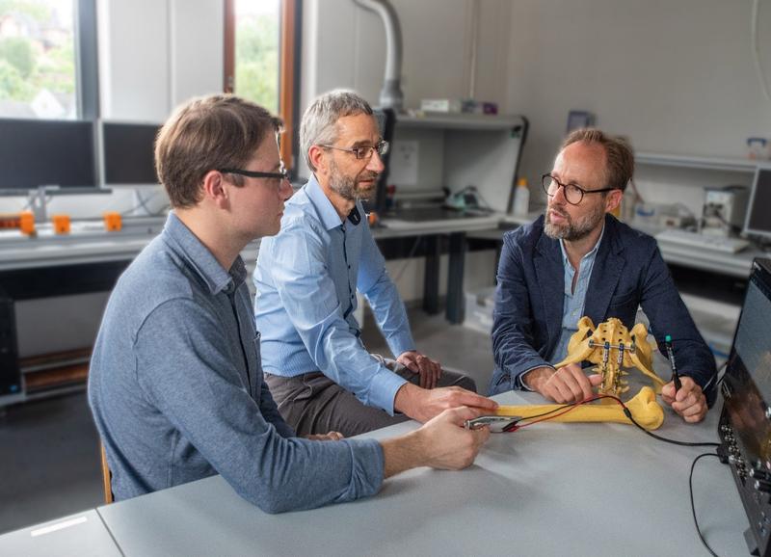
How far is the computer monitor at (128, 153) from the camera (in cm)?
309.4
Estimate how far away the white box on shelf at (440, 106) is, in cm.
393.6
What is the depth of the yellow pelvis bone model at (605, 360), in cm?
136.9
